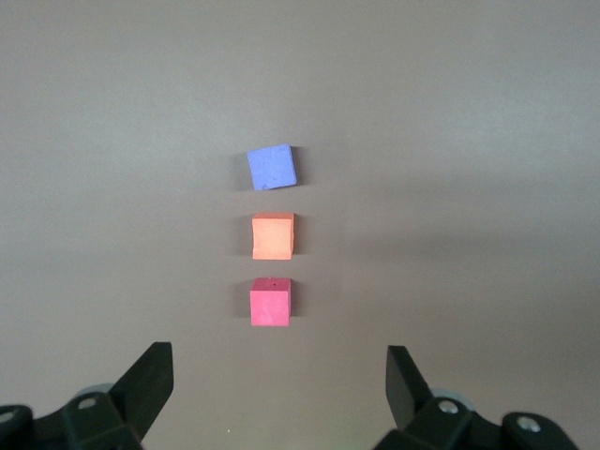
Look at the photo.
the pinkish-red cube at <270, 301>–the purple-blue cube at <272, 168> distance - 0.207 m.
breadth of the pinkish-red cube at <270, 301> - 0.065 m.
camera-to-orange block distance - 0.551 m.
